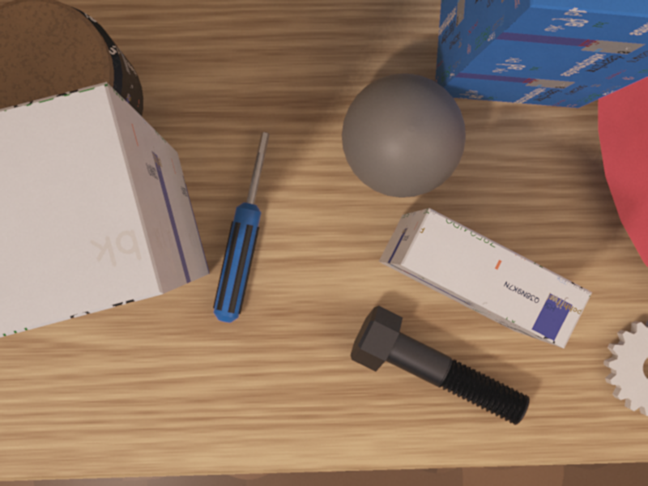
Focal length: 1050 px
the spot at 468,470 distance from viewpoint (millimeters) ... 1328
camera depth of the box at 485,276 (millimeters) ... 422
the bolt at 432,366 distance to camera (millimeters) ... 490
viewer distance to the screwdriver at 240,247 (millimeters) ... 494
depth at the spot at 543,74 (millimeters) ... 432
